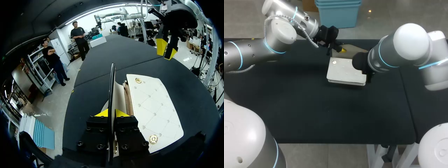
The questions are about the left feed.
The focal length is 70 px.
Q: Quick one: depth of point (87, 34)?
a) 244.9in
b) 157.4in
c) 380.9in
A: b
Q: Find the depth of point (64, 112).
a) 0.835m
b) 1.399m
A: b
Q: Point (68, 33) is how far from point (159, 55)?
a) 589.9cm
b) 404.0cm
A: a
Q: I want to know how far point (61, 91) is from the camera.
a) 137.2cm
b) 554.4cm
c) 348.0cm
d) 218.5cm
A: d
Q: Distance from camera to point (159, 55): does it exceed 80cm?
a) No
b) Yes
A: a
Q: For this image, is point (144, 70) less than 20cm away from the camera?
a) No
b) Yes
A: a
